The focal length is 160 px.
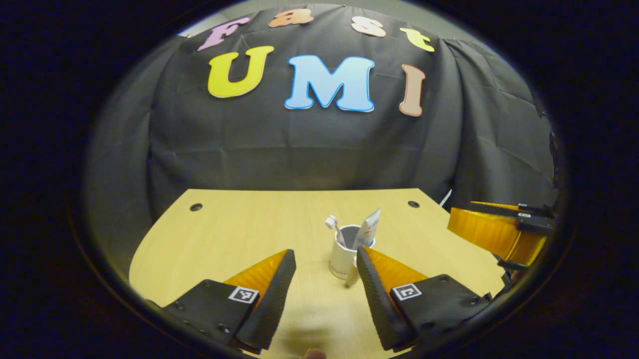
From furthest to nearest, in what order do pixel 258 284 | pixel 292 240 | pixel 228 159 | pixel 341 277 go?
pixel 228 159
pixel 292 240
pixel 341 277
pixel 258 284

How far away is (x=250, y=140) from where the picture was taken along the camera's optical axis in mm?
612

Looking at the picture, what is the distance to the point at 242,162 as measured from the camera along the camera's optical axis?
65.3cm

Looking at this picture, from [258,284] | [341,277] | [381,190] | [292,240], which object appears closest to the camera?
[258,284]

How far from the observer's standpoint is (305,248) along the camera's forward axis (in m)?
0.40

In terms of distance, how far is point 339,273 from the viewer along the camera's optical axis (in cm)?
30.5

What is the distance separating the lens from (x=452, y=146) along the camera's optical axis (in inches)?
27.68

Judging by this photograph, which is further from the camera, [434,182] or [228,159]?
[434,182]

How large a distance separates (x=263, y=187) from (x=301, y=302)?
0.60 m

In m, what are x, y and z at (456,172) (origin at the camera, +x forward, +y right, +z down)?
(0.755, 0.883, -0.091)

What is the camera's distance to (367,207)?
61.4 centimetres

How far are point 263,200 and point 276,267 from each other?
54.7cm

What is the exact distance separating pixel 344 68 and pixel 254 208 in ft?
2.42

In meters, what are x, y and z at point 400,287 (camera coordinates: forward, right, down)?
(0.064, 0.046, 0.067)

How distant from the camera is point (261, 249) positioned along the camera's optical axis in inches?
14.97

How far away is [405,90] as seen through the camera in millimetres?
524

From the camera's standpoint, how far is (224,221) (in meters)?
0.46

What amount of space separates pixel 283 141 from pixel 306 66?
0.39m

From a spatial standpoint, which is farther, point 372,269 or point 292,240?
point 292,240

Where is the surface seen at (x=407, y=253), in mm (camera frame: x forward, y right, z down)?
(377, 253, 229)

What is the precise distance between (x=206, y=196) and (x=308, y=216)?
0.48 metres

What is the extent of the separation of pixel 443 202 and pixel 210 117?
1.46 m
